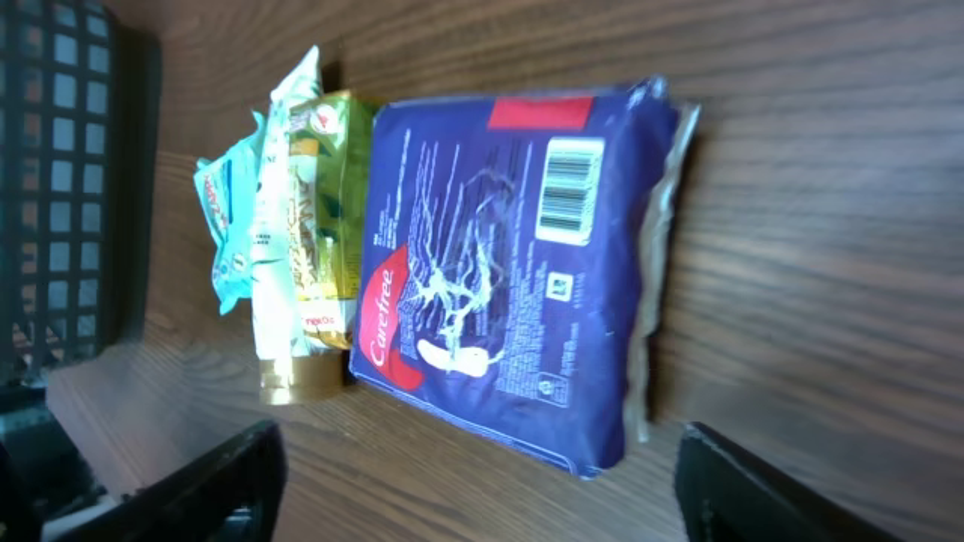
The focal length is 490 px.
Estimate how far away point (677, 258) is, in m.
0.19
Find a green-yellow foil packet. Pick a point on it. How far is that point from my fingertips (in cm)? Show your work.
Where the fingertips would meet: at (476, 447), depth ≈ 9.5 cm
Green-yellow foil packet: at (329, 136), depth ≈ 24.5 cm
Ahead = object depth - fingertip depth = 24.5 - 9.5 = 15.0 cm
Right of the fingertips ≈ -7.4 cm
Down from the fingertips ≈ -10.1 cm
Distance = √(ahead² + right² + down²) = √(15.0² + (-7.4)² + (-10.1)²) = 19.5 cm
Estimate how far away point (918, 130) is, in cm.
14.5
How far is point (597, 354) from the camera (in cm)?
15.3
